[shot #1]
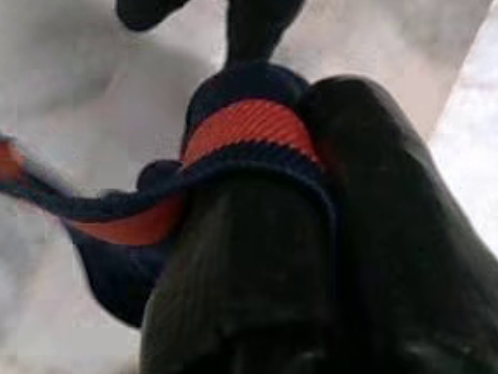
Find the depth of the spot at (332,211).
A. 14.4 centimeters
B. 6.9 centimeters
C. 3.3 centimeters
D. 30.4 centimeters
B
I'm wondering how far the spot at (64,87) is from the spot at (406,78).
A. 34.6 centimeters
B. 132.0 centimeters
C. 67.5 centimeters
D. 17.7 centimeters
A
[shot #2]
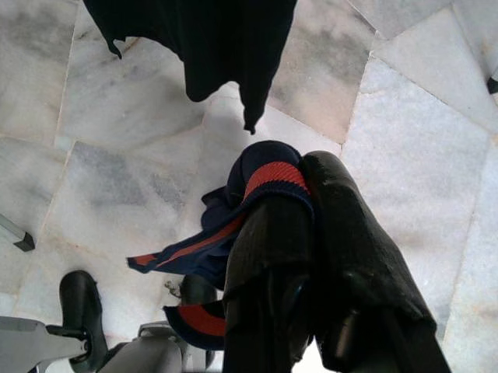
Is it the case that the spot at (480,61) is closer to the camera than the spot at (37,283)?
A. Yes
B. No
B
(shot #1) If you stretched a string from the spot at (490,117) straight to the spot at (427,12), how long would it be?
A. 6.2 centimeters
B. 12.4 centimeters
B
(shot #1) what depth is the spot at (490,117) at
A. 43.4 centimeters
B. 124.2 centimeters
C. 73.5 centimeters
C
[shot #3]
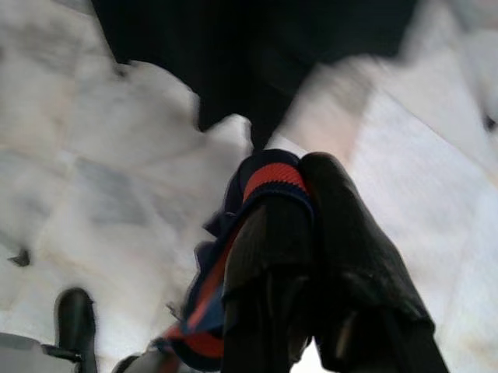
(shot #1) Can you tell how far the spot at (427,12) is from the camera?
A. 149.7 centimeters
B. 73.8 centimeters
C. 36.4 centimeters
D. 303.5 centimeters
B
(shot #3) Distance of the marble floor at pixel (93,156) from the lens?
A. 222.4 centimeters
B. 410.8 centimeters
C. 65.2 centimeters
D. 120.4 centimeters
C
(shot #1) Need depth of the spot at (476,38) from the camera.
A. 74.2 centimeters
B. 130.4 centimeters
A
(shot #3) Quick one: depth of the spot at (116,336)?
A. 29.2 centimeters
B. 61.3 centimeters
B
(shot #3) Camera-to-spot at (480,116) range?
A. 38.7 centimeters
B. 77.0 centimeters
B
